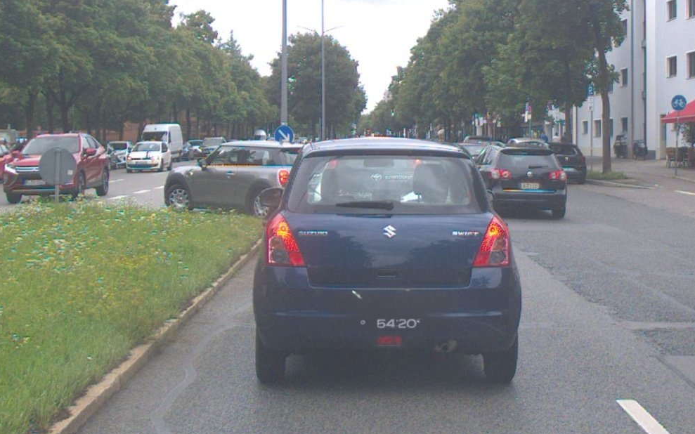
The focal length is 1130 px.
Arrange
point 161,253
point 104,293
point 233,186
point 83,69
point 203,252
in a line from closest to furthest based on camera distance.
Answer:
point 104,293, point 161,253, point 203,252, point 233,186, point 83,69

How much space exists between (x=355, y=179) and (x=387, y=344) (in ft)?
3.21

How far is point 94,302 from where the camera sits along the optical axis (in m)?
8.34

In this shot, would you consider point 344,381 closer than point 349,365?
Yes

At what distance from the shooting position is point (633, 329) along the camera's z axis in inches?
362

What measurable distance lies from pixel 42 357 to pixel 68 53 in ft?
168

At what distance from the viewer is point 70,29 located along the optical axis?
186ft

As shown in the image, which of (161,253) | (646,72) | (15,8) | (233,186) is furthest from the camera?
(646,72)

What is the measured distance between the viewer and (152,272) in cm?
1028

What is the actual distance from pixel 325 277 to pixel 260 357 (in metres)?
1.14

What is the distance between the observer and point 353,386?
22.1 feet

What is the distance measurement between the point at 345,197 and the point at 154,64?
73796mm

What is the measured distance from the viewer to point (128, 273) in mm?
10372

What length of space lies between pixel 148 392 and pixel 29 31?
43.7 m

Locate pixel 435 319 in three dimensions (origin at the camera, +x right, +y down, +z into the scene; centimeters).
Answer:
(53, 58, 677)

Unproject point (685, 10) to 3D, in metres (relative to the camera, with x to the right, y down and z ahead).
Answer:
(17.25, -10.00, 56.67)

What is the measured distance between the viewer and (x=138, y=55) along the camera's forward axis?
6393cm

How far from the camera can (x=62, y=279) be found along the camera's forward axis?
10.2 m

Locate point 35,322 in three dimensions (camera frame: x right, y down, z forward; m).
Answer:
(-2.04, 0.65, 7.60)

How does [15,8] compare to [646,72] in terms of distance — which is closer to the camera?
[15,8]

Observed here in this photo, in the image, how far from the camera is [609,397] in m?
6.89

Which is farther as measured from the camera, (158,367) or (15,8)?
(15,8)

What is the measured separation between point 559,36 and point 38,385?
39.1 m
